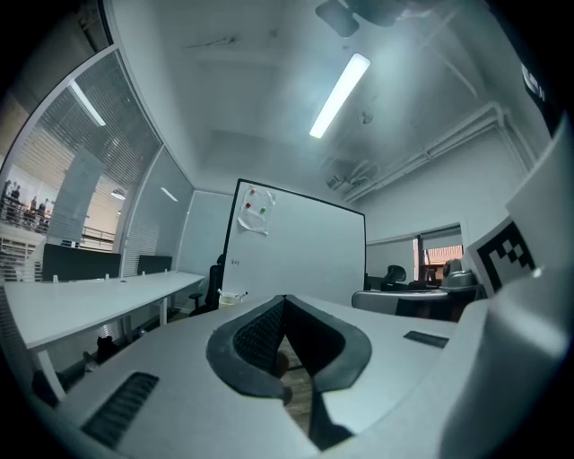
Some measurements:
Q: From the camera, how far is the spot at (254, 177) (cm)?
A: 258.4cm
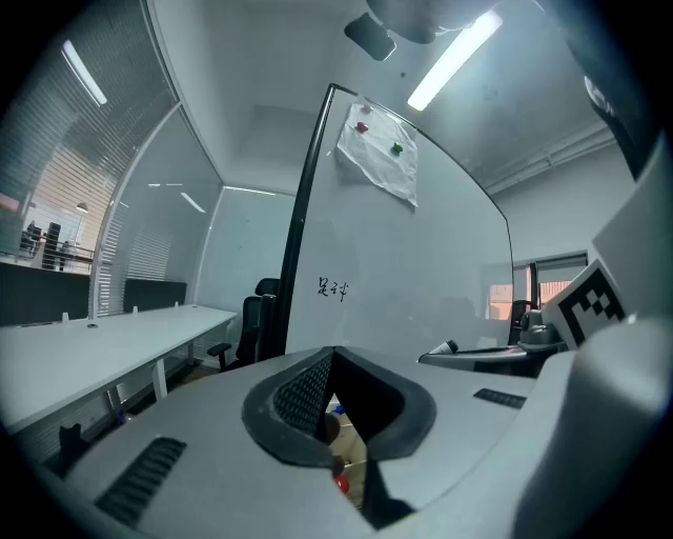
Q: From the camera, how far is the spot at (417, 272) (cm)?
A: 30.1cm
